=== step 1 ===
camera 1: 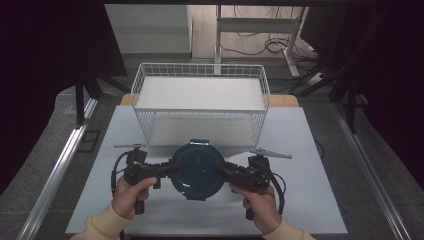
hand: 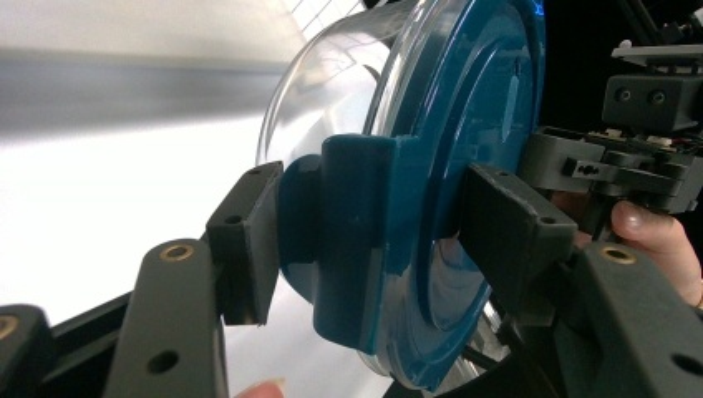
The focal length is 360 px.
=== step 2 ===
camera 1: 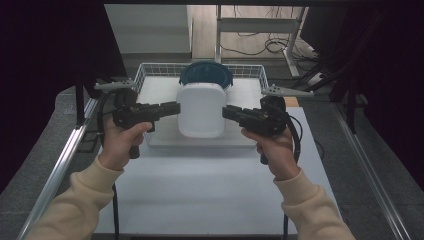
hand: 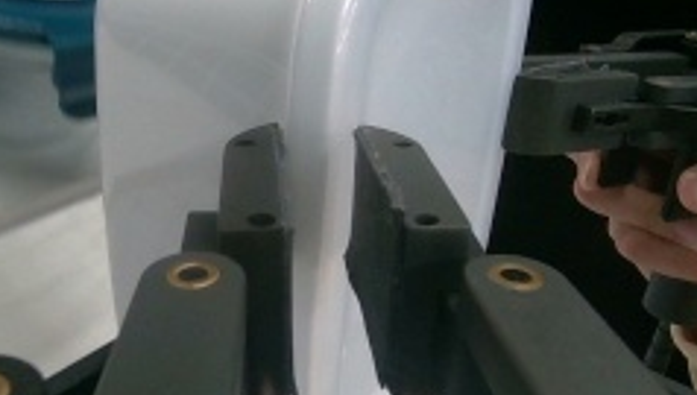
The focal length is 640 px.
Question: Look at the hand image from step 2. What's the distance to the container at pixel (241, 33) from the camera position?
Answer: about 5.1 inches

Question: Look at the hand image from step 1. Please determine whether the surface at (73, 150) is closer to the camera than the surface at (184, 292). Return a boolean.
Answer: false

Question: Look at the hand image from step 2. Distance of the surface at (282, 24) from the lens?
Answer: about 4.9 inches

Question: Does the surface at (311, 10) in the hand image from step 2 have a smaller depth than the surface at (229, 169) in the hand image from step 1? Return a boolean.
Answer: true

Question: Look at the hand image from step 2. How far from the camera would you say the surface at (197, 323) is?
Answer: about 2.6 inches

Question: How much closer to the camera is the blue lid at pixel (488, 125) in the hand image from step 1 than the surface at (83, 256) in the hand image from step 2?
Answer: 12.3 inches

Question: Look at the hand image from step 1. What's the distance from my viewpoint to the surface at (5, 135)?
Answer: about 7.1 inches

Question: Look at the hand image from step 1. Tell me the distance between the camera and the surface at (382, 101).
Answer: about 3.7 inches

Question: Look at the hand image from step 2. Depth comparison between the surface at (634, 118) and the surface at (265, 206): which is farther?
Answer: the surface at (634, 118)

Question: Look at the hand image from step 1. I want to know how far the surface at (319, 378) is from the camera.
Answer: about 9.7 inches

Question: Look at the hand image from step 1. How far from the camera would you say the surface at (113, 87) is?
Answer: about 9.1 inches

